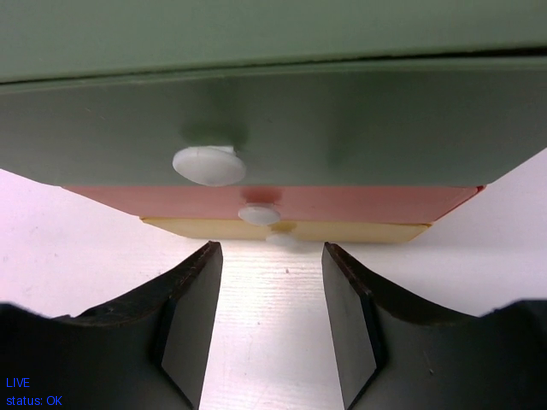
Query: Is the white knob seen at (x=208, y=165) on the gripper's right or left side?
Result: left
